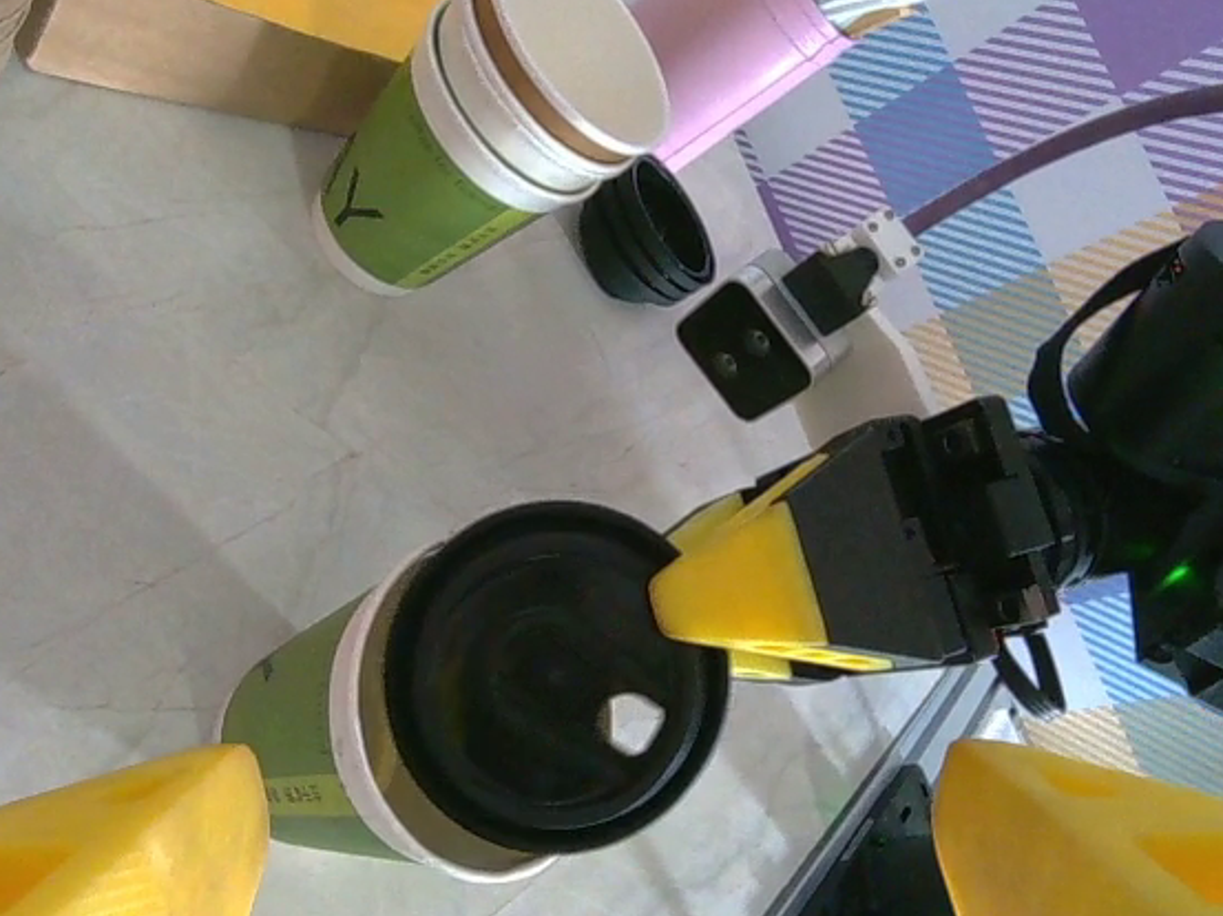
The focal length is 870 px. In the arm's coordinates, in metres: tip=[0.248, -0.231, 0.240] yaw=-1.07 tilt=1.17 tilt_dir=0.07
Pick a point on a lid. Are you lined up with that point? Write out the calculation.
Lid: pixel (538, 671)
Going straight down, the gripper lands at: (5, 905)
Gap right in the picture ≈ 0.064 m
Gap up in the picture ≈ 0.047 m
Picture right, in the arm's axes = (cos(yaw), sin(yaw)) = (cos(-1.07), sin(-1.07)) = (0.480, -0.877)
Picture up, in the arm's axes = (-sin(yaw), cos(yaw)) = (0.877, 0.480)
Move = gap right × picture right + gap up × picture up = 0.064 × (0.480, -0.877) + 0.047 × (0.877, 0.480) = (0.072, -0.034) m
Goal = tip + move = (0.248, -0.231) + (0.072, -0.034) = (0.320, -0.265) m
Length of the move = √(0.072² + (-0.034)²) = 0.080 m
Lined up (within 0.02 m)? 0.080 ≥ 0.02, so no
